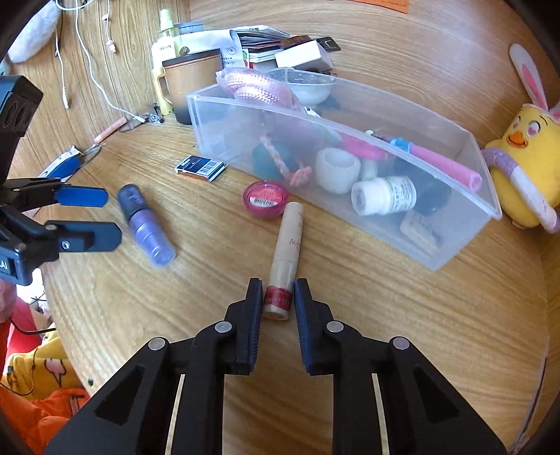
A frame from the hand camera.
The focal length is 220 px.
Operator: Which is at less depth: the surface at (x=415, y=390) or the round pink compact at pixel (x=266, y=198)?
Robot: The surface at (x=415, y=390) is closer.
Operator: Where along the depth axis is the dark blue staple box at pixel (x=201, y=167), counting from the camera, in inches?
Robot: Depth: 7.9 inches.
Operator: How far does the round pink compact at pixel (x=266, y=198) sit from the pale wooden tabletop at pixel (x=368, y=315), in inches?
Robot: Looks like 4.3 inches.
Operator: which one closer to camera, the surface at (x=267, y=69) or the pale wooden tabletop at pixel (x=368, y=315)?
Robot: That's the pale wooden tabletop at pixel (x=368, y=315).
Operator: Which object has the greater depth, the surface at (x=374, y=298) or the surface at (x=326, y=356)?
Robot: My answer is the surface at (x=374, y=298).
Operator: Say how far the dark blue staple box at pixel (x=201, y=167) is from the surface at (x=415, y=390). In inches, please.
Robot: It comes to 8.9 inches.
